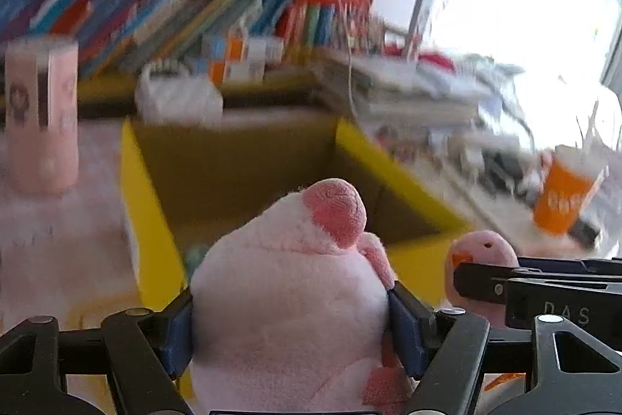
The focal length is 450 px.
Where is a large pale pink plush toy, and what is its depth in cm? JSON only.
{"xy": [291, 298], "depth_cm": 11.4}
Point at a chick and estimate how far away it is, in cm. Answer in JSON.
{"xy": [482, 255], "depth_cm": 22.3}
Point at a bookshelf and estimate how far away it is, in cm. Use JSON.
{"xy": [152, 10], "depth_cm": 68.4}
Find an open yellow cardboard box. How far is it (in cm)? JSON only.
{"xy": [152, 214], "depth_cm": 28.6}
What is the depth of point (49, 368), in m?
0.068
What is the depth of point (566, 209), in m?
0.555
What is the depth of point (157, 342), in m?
0.096
